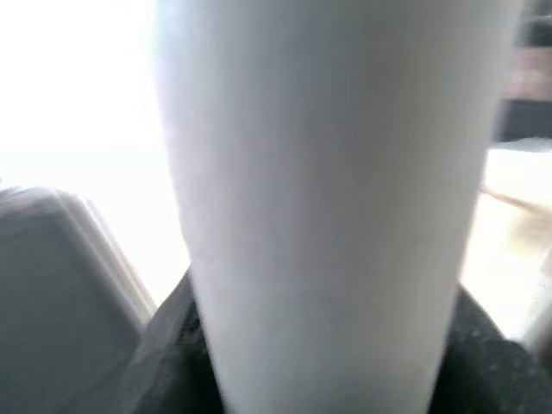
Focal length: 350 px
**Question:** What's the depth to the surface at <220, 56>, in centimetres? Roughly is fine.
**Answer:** I'd estimate 4 centimetres.

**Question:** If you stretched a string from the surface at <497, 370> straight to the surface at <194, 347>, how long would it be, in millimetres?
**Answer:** approx 52 millimetres

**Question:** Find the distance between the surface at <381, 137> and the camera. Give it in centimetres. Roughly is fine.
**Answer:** Estimated at 4 centimetres.

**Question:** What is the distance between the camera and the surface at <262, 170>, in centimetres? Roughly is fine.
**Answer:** The camera is 5 centimetres from the surface at <262, 170>.

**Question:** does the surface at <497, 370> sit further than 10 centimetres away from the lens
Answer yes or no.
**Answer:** no

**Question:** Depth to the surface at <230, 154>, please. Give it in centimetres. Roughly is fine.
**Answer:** Its depth is about 5 centimetres.

